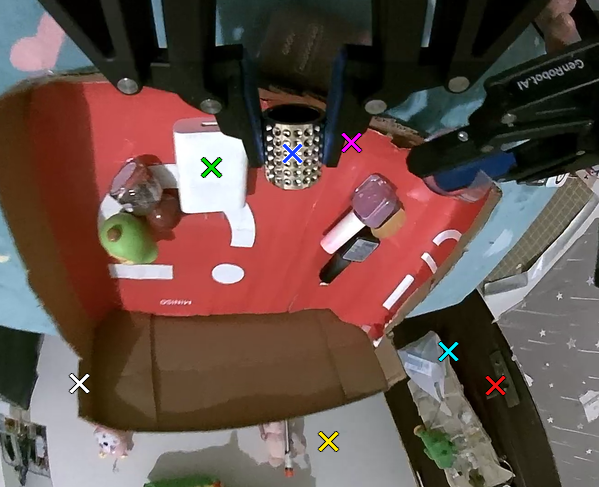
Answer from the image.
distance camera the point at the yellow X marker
1121 millimetres

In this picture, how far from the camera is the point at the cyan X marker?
1071 millimetres

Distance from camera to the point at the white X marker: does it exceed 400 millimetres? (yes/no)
No

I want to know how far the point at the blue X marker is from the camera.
105 millimetres

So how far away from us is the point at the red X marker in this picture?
820 millimetres

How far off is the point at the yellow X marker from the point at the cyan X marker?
713 millimetres

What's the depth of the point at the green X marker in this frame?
156 millimetres

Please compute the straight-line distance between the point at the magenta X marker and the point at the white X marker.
319 millimetres

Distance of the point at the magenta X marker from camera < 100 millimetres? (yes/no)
No

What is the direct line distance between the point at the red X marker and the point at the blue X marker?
1236 millimetres

